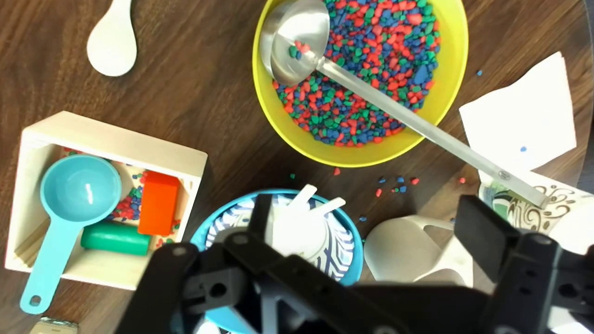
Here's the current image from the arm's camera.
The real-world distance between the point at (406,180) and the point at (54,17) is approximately 37.0 cm.
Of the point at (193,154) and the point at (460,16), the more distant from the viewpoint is the point at (193,154).
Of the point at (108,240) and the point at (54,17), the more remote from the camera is the point at (108,240).
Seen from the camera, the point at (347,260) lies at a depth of 34.7 cm.
